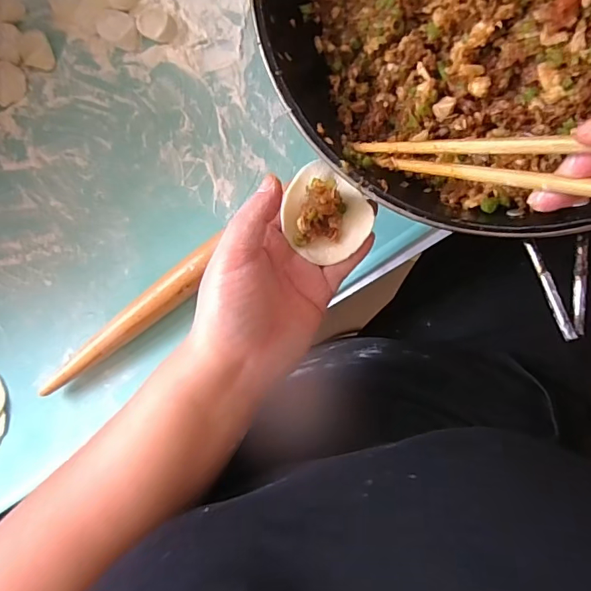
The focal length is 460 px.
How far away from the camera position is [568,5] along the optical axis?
0.805 feet

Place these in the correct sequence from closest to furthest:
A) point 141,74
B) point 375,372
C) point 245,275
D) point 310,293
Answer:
1. point 245,275
2. point 310,293
3. point 375,372
4. point 141,74

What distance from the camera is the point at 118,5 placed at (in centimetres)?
37.0

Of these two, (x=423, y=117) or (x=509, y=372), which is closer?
(x=423, y=117)

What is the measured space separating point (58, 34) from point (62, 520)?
0.372 meters

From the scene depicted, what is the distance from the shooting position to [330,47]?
0.322m

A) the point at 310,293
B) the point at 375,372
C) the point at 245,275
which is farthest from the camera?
the point at 375,372

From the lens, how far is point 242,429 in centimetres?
26.1

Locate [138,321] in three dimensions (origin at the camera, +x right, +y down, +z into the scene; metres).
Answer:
(-0.124, 0.020, 0.373)

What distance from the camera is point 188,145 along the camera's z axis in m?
0.380

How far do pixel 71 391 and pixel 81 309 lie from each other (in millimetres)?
72

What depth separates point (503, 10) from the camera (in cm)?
26.0

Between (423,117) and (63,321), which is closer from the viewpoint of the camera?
(423,117)

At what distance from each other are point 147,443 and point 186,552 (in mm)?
64

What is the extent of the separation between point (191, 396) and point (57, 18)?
34.5 centimetres

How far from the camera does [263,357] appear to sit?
255mm

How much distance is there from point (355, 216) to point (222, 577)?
20.2 cm

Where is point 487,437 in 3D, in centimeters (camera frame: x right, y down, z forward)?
(8.9, 6.5, 21.2)

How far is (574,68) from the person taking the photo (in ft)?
0.832

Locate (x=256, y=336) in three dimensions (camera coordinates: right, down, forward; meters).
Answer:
(-0.020, 0.022, 0.249)

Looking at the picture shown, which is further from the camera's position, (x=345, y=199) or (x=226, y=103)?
(x=226, y=103)

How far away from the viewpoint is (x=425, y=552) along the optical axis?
0.171m

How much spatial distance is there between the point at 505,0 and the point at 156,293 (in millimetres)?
308
